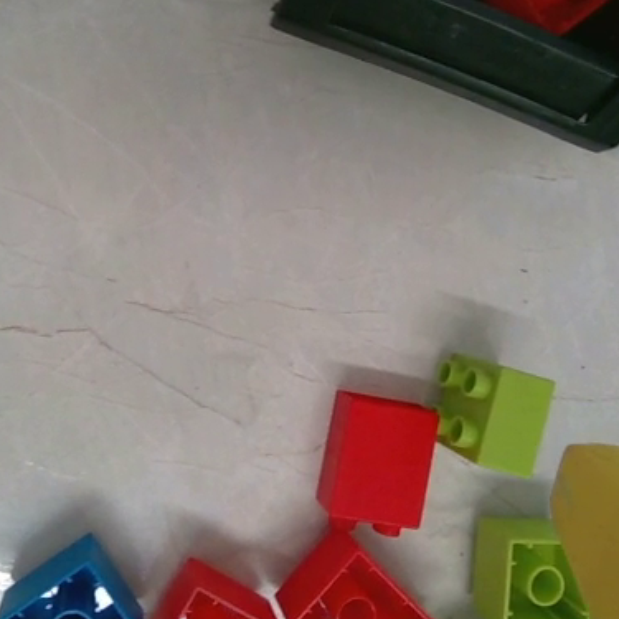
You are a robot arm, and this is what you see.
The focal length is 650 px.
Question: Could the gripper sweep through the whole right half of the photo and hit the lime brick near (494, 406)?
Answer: yes

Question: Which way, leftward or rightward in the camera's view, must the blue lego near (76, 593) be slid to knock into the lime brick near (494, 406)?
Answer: rightward

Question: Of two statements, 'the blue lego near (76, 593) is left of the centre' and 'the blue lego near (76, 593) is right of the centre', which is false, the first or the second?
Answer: the second

